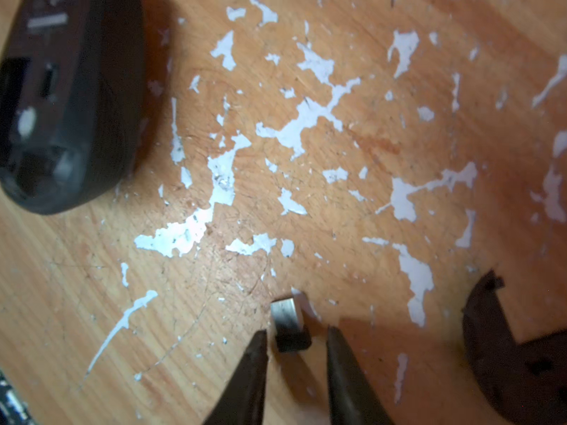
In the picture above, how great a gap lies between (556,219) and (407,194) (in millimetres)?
56

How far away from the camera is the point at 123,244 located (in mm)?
120

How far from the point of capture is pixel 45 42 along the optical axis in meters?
0.09

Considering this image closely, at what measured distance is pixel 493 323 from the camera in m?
0.09

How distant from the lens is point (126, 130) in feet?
0.34

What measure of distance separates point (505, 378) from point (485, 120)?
93mm

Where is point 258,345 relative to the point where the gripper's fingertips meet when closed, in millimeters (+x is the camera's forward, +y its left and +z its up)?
(-12, 15, 6)

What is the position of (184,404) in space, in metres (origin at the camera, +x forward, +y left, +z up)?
(0.113, 0.045, -0.081)

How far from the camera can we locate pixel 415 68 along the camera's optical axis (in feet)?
0.32

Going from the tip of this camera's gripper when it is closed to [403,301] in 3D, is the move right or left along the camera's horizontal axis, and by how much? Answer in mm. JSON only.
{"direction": "right", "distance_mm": 43}

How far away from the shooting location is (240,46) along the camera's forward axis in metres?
0.11

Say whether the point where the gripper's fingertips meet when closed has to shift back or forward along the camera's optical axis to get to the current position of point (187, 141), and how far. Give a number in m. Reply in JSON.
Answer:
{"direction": "forward", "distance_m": 0.019}

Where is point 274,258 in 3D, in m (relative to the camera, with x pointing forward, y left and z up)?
(0.106, 0.004, -0.019)

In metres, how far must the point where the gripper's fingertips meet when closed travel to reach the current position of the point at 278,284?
0.02

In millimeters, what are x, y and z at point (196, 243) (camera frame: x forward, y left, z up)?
(113, 40, -13)

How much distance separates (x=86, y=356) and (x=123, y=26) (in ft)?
0.46

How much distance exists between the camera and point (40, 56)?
90mm

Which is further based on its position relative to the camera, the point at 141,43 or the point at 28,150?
the point at 141,43

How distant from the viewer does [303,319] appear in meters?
0.10

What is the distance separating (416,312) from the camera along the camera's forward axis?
95mm

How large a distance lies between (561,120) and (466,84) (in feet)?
0.12

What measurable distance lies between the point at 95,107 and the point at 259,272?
8.5 centimetres

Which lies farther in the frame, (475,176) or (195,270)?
(195,270)

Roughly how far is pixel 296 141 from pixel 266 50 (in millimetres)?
42
